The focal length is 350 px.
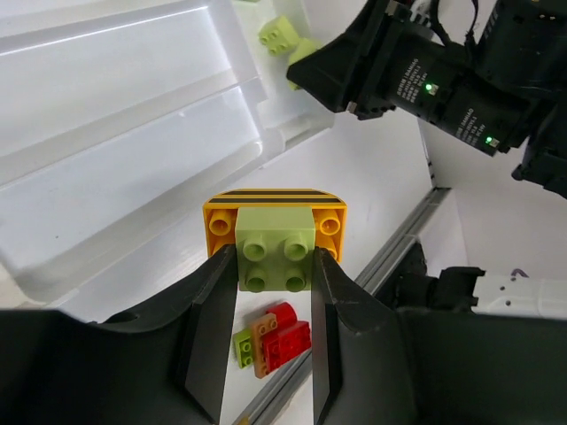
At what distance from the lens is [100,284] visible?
0.940 ft

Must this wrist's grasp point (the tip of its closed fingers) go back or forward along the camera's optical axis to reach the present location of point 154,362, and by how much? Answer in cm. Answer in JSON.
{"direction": "back", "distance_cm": 9.1}

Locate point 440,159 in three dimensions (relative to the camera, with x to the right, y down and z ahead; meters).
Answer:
(0.337, -0.120, 0.742)

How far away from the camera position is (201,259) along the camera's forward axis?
1.153ft

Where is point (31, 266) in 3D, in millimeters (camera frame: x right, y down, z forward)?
(-184, 37, 251)

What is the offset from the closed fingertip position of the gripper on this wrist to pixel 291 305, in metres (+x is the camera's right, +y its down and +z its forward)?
(0.017, 0.098, 0.295)

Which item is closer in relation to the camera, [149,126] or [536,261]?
[149,126]

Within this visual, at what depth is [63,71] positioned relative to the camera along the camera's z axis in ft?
0.853

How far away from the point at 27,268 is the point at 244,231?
0.206 meters

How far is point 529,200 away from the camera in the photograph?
0.672m

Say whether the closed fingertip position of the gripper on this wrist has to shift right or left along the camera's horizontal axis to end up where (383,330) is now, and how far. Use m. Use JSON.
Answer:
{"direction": "right", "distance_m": 0.018}

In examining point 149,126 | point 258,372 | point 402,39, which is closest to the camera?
point 402,39

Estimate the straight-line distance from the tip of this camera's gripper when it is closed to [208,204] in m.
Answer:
0.035

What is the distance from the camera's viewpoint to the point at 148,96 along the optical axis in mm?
305

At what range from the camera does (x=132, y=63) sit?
294mm

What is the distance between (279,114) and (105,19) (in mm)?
198

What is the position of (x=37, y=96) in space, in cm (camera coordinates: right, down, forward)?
(-17.8, -8.7, 24.9)

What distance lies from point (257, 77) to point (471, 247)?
69.2 centimetres

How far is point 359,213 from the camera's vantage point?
1.761ft

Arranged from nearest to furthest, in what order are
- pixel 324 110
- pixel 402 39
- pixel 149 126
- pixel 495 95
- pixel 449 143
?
pixel 495 95
pixel 402 39
pixel 149 126
pixel 324 110
pixel 449 143

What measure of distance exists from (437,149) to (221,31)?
0.549 m

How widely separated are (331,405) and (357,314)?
2.0 cm

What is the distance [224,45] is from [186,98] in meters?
0.073

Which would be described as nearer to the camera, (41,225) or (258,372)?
(41,225)

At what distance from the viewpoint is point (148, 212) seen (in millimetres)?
309

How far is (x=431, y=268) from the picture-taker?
0.700 m

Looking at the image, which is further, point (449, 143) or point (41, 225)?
point (449, 143)
